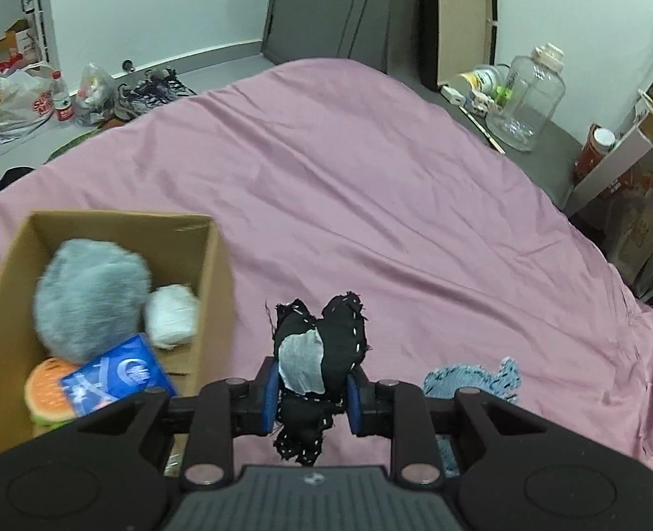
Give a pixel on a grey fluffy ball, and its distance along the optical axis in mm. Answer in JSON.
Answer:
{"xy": [89, 290], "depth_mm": 191}

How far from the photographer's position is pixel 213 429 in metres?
0.073

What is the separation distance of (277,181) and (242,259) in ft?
0.363

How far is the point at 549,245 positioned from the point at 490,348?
199mm

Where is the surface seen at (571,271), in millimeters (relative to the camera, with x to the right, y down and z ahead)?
(314, 5, 398)

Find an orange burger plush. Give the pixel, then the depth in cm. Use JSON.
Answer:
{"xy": [47, 389], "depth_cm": 19.1}

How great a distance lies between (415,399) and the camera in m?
0.091

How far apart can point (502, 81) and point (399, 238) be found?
0.658m

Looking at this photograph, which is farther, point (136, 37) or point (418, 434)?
point (136, 37)

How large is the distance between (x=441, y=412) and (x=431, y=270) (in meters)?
0.276

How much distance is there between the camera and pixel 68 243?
210 millimetres

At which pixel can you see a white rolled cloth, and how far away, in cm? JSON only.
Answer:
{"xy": [171, 315], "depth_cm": 24.4}

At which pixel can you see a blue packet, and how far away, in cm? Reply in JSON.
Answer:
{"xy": [119, 379], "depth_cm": 20.2}

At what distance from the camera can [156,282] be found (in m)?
0.264

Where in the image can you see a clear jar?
(527, 96)

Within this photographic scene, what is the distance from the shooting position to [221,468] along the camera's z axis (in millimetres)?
60

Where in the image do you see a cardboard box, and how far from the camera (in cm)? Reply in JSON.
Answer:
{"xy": [213, 265], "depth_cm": 21.2}

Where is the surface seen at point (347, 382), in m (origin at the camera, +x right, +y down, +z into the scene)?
(0.007, 0.040, 0.122)

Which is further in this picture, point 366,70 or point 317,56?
point 317,56

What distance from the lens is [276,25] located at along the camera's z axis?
135.7 cm

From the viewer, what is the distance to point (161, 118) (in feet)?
1.335

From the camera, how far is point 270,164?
1.295 feet
